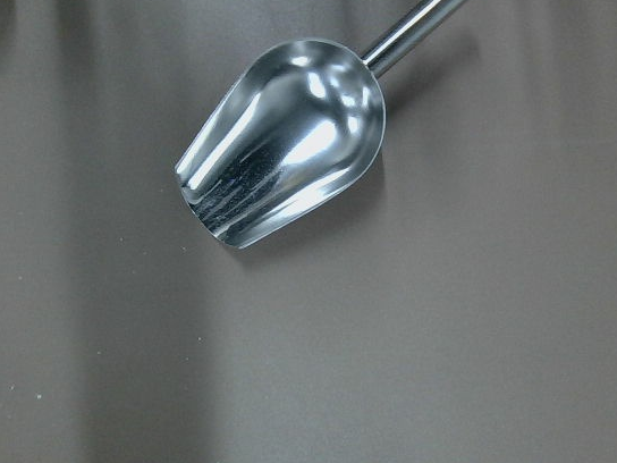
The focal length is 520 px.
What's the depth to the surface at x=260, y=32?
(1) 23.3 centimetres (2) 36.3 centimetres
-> 2
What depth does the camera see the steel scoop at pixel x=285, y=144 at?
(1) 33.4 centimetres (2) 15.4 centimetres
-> 1
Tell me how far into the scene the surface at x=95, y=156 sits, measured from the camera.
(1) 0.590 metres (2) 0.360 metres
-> 2
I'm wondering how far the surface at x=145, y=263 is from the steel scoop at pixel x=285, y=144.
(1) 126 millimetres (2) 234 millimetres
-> 1
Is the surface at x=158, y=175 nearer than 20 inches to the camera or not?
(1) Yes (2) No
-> 1
